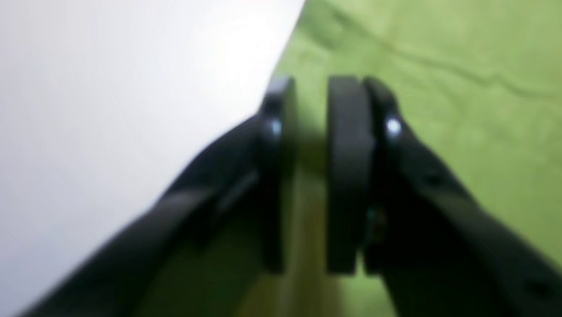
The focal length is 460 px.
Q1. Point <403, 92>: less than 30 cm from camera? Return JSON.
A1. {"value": true}

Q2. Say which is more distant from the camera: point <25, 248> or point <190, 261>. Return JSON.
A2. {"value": "point <25, 248>"}

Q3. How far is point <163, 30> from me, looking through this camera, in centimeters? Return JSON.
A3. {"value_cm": 17.3}

